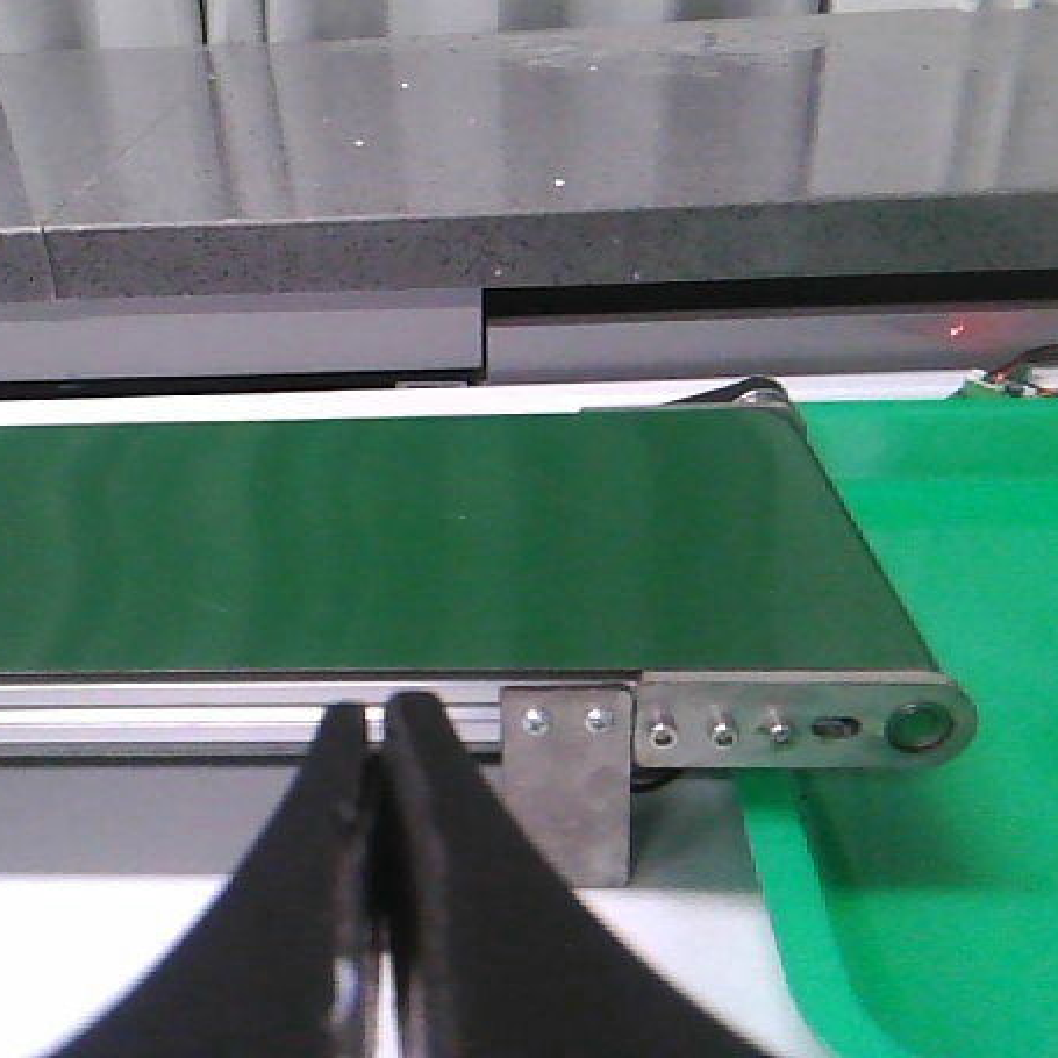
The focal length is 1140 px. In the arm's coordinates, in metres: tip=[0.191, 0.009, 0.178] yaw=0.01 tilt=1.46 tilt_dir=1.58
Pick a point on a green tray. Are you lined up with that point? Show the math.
Green tray: at (1008, 570)
Where the gripper would land if lowered straight down: below the picture
Gap right in the picture ≈ 0.229 m
Gap up in the picture ≈ 0.282 m
Picture right, in the arm's axes = (cos(yaw), sin(yaw)) = (cos(0.01), sin(0.01)) = (1.000, 0.010)
Picture up, in the arm's axes = (-sin(yaw), cos(yaw)) = (-0.010, 1.000)
Move = gap right · picture right + gap up · picture up = 0.229 · (1.000, 0.010) + 0.282 · (-0.010, 1.000) = (0.226, 0.284) m
New position = tip + move = (0.191, 0.009) + (0.226, 0.284) = (0.417, 0.293) m
Distance to move = √(0.226² + 0.284²) = 0.363 m
Lined up (within 0.02 m)? 0.363 ≥ 0.02, so no
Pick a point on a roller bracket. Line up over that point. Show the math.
Roller bracket: at (798, 731)
Where the gripper would land if lowered straight down: below the picture
Gap right in the picture ≈ 0.097 m
Gap up in the picture ≈ 0.136 m
Picture right, in the arm's axes = (cos(yaw), sin(yaw)) = (cos(0.01), sin(0.01)) = (1.000, 0.010)
Picture up, in the arm's axes = (-sin(yaw), cos(yaw)) = (-0.010, 1.000)
Move = gap right · picture right + gap up · picture up = 0.097 · (1.000, 0.010) + 0.136 · (-0.010, 1.000) = (0.096, 0.137) m
New position = tip + move = (0.191, 0.009) + (0.096, 0.137) = (0.287, 0.146) m
Distance to move = √(0.096² + 0.137²) = 0.167 m
Lined up before the move (within 0.02 m)? 0.167 ≥ 0.02, so no
